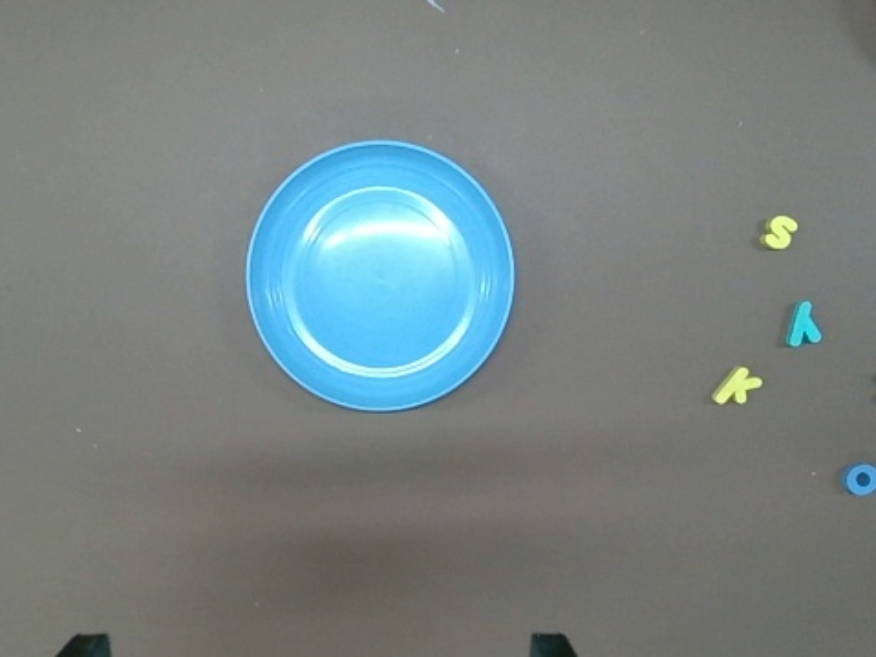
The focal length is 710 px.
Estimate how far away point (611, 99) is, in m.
0.523
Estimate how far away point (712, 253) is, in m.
0.534
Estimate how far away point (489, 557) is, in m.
0.566
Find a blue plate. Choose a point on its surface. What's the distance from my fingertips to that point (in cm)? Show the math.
Where the fingertips would meet: at (323, 649), depth ~ 16.4 cm
Blue plate: at (381, 253), depth ~ 53.6 cm
Forward = object depth - fingertip depth = 53.6 - 16.4 = 37.2 cm
Right of the fingertips ~ 2.1 cm
Down from the fingertips ~ -15.9 cm
Distance = sqrt(forward**2 + right**2 + down**2) = sqrt(37.2**2 + 2.1**2 + (-15.9)**2) = 40.5 cm
